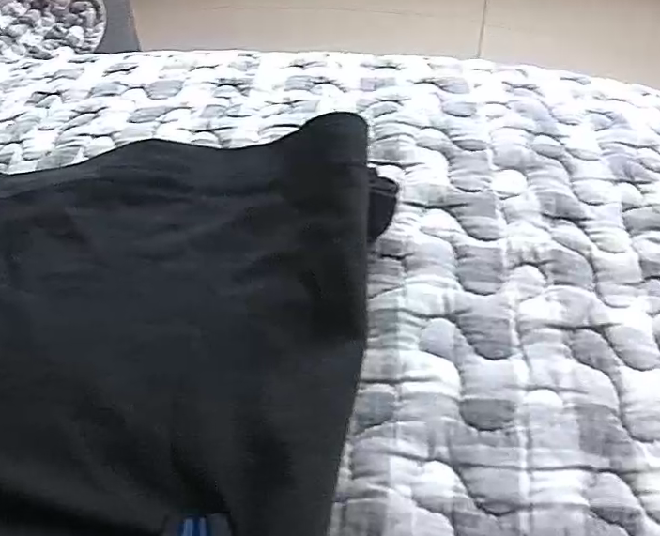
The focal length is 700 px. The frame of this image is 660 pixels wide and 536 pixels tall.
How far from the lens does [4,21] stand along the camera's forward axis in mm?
562

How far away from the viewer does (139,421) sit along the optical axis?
0.189 meters

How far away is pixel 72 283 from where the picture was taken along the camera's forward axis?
0.718 feet

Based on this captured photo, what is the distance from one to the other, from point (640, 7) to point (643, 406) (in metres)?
1.580

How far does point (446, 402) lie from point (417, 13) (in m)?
1.365

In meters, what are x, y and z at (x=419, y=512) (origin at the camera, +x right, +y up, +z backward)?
(0.025, -0.062, -0.174)

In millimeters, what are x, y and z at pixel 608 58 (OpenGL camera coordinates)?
(565, 424, -1274)

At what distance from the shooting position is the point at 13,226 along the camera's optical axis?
9.60 inches

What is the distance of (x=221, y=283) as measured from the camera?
223 mm

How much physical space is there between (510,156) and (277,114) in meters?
0.106

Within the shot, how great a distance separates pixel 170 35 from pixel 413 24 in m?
0.513

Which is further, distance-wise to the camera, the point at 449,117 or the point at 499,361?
the point at 449,117

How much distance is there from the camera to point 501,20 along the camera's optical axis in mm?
1390

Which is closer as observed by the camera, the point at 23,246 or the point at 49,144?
the point at 23,246

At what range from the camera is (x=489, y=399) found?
0.654 feet

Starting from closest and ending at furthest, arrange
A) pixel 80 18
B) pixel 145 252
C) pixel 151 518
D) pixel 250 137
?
pixel 151 518 → pixel 145 252 → pixel 250 137 → pixel 80 18

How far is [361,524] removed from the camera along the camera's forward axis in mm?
172

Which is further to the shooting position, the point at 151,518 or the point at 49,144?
the point at 49,144

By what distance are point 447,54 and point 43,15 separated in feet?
2.826

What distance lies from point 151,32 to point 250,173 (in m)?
1.351

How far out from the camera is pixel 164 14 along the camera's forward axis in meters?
1.520

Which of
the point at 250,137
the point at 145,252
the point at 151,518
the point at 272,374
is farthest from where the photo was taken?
the point at 250,137

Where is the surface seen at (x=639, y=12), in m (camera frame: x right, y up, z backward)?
(0.740, 0.607, -1.446)
